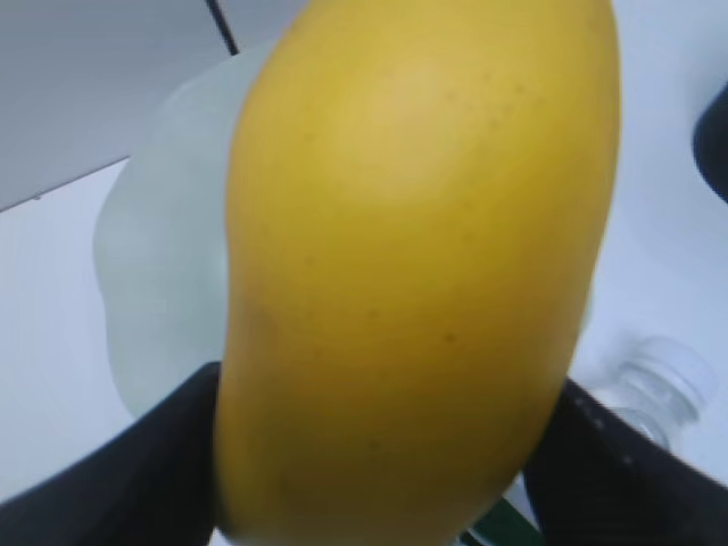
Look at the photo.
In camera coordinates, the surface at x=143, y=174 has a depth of 24.8 centimetres.
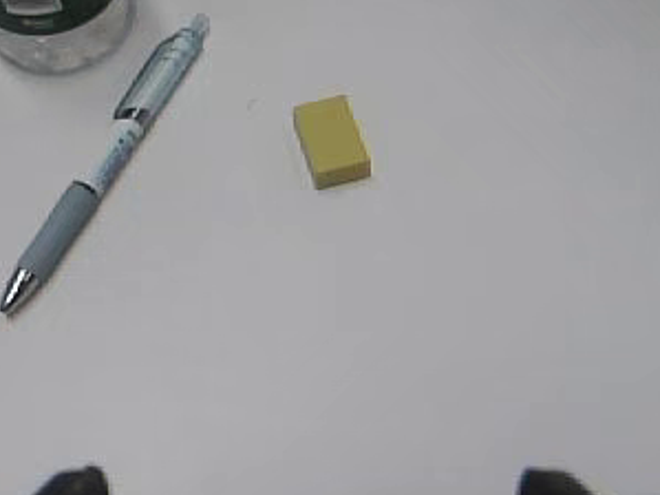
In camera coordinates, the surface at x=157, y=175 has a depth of 40.7 centimetres.
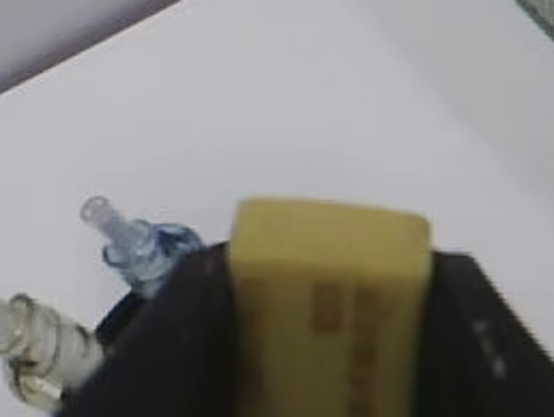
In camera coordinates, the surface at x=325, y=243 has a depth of 10.9 centimetres.
